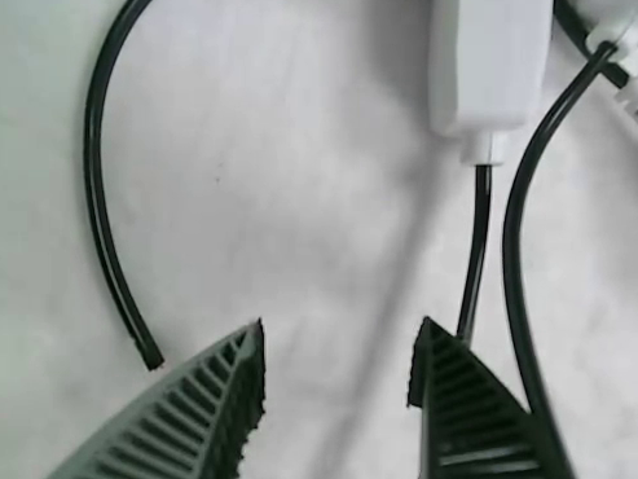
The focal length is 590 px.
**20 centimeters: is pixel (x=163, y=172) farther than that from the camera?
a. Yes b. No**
b

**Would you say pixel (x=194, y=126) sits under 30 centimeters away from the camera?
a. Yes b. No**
a

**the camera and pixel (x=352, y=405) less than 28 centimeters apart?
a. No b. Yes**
b

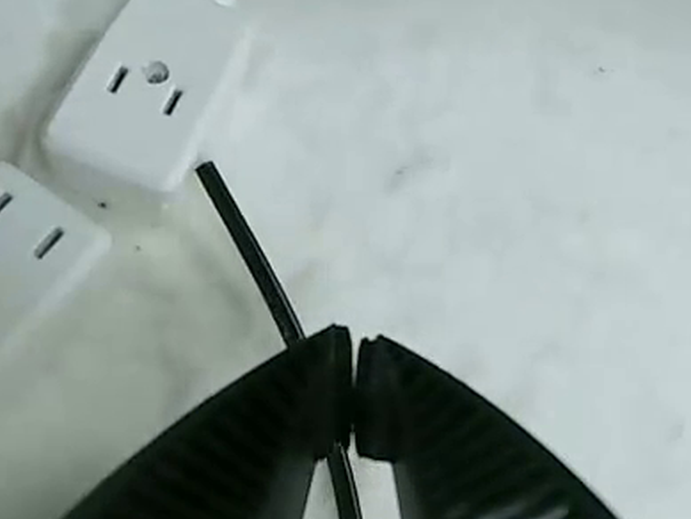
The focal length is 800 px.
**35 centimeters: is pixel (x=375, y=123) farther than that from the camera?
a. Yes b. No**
b

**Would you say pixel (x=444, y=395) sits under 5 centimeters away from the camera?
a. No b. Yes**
a

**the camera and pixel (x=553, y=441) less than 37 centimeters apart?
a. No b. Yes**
b

